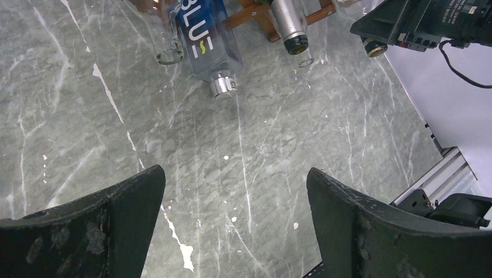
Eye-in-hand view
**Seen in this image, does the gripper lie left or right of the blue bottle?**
right

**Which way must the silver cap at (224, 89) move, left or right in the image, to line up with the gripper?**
right

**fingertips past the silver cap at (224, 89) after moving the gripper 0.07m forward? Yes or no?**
no

